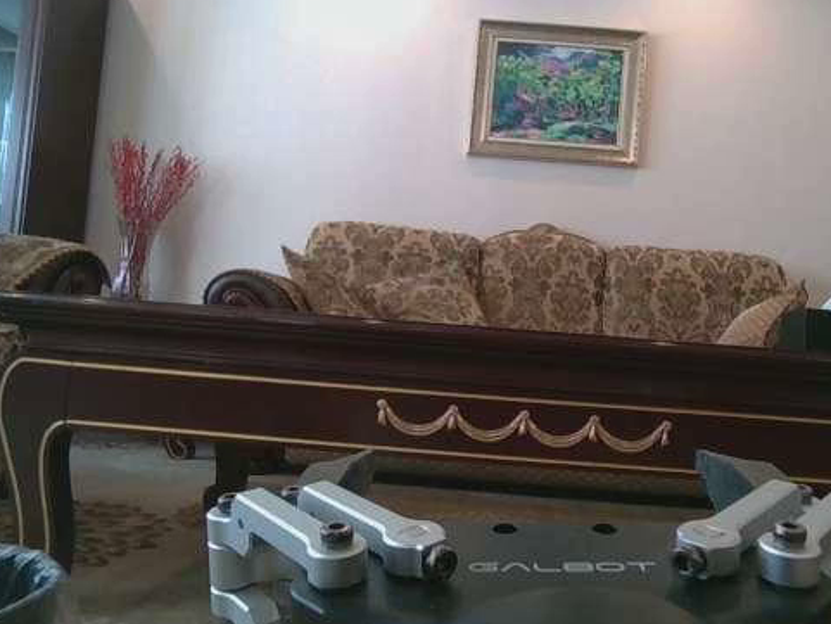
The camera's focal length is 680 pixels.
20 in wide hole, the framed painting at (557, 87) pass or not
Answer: Nope
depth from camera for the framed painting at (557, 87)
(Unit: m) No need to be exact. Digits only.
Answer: 3.22
